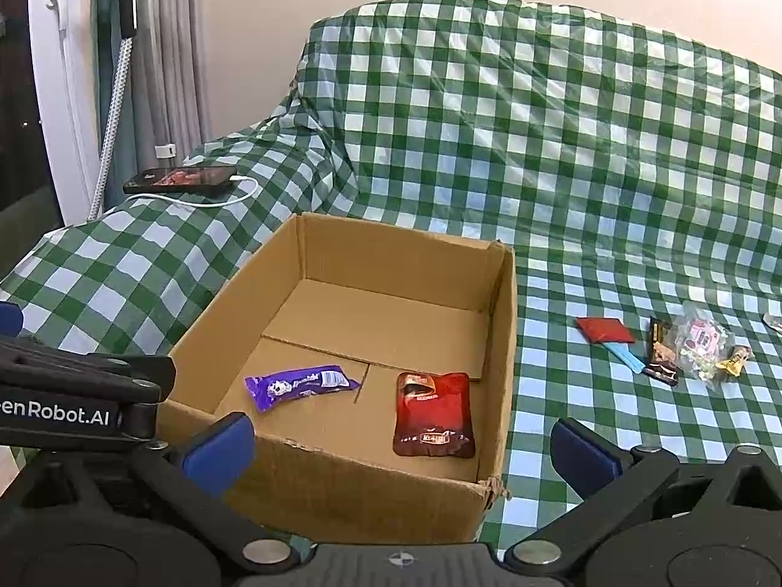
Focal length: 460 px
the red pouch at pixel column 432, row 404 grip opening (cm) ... 7.2
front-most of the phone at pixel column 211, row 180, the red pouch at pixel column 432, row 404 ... red pouch
